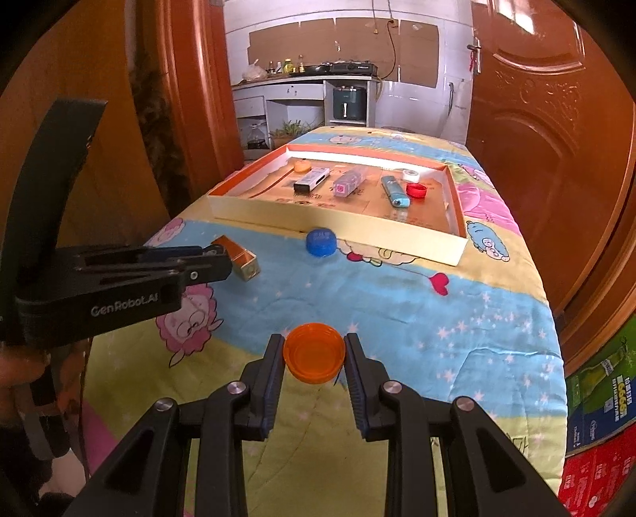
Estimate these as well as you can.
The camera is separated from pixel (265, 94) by 151.4 cm.
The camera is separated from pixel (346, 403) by 13.7 cm.
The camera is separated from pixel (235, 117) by 38.3 cm.
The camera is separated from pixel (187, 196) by 35.6 cm.
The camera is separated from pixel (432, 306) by 18.4 cm.
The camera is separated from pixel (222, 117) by 35.0 cm.
